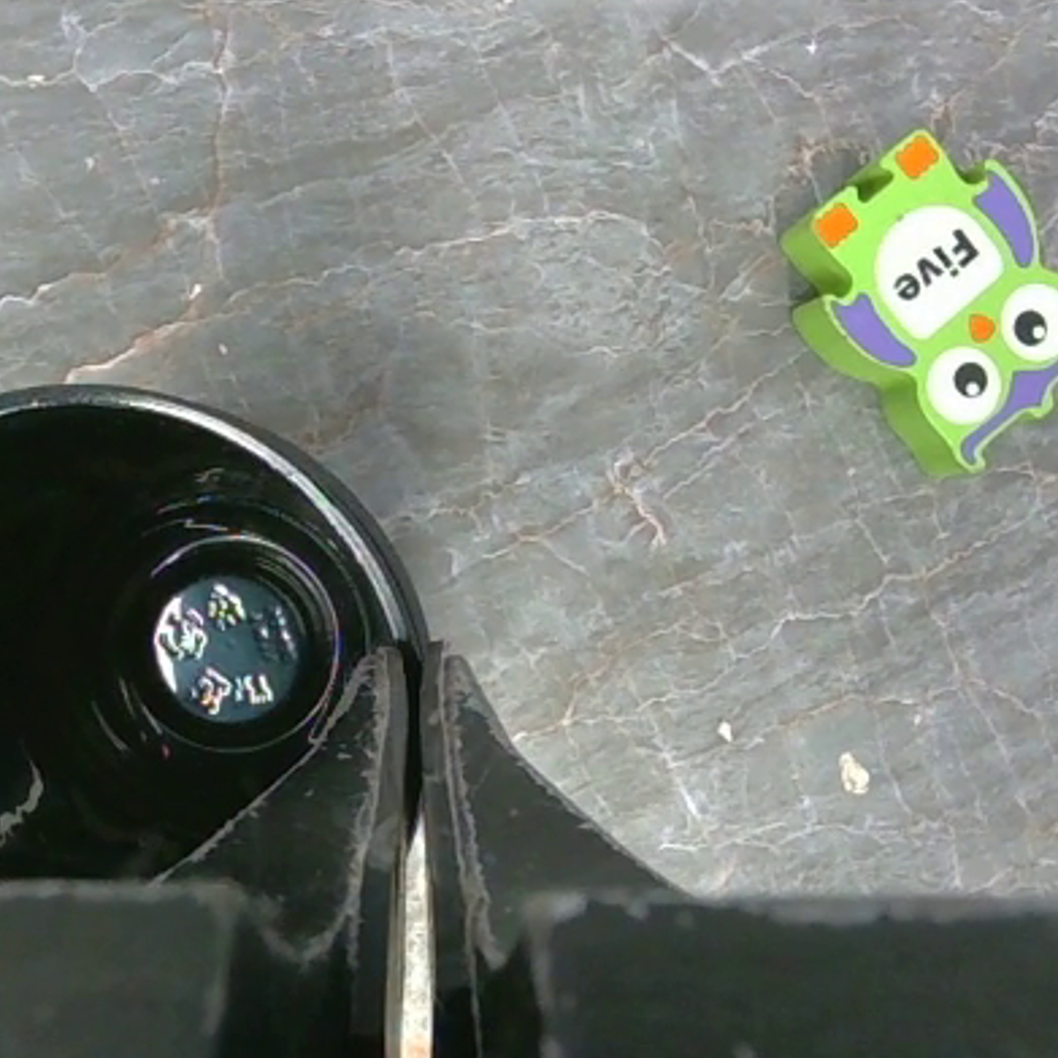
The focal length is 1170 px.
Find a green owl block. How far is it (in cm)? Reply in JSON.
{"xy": [940, 315], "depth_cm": 26.4}
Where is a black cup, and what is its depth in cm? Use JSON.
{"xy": [87, 591], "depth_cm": 21.7}
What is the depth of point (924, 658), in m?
0.28
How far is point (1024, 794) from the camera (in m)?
0.29
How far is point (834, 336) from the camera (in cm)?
26.7
